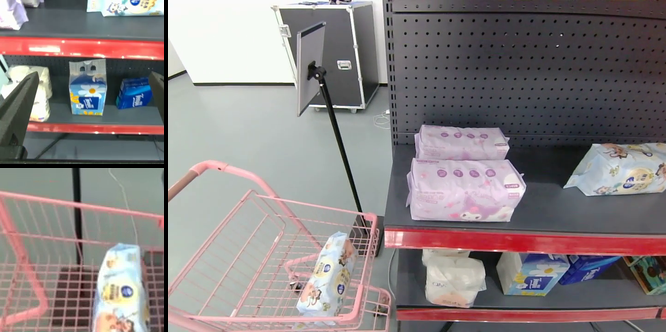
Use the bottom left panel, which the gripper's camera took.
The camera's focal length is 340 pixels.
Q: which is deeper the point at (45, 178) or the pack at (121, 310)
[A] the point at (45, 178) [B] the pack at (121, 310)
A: A
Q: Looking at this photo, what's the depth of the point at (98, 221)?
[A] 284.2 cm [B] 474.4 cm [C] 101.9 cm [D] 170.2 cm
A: D
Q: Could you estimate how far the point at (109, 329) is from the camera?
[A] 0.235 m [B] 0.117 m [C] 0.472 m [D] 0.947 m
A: C
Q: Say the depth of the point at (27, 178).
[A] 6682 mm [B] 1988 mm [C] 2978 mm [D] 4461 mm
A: B
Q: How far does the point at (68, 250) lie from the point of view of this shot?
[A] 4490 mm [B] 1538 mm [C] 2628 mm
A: B
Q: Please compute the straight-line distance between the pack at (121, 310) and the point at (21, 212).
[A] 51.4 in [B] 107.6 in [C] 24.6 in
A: A
